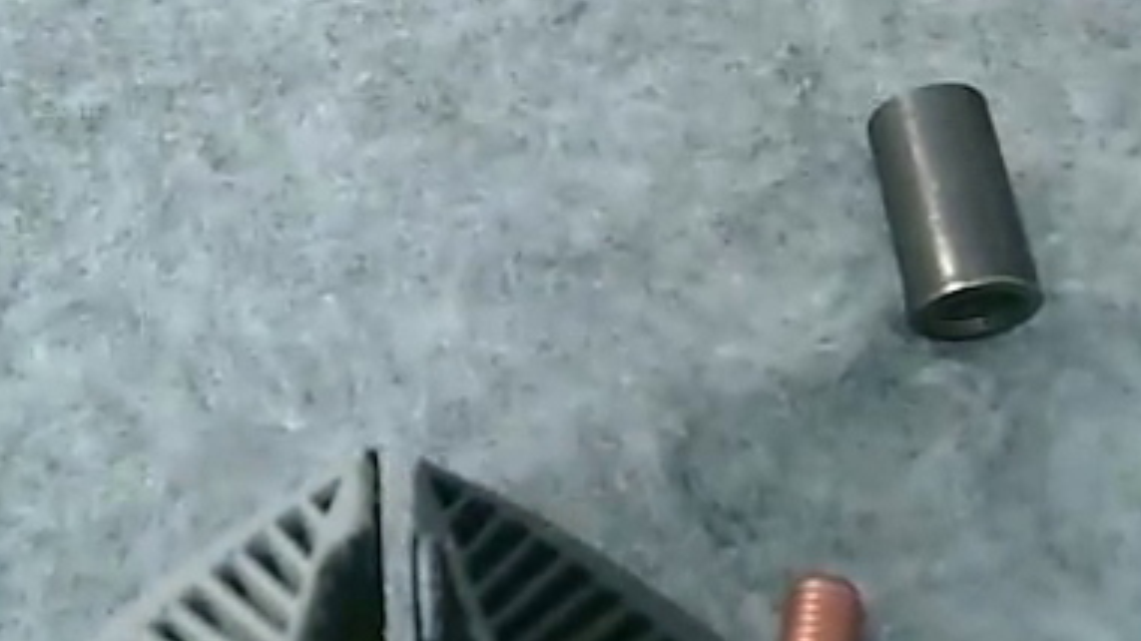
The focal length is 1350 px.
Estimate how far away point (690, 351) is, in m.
0.17
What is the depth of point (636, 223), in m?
0.18
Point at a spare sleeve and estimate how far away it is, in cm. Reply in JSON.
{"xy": [950, 211], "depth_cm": 17.4}
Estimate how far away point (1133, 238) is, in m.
0.18
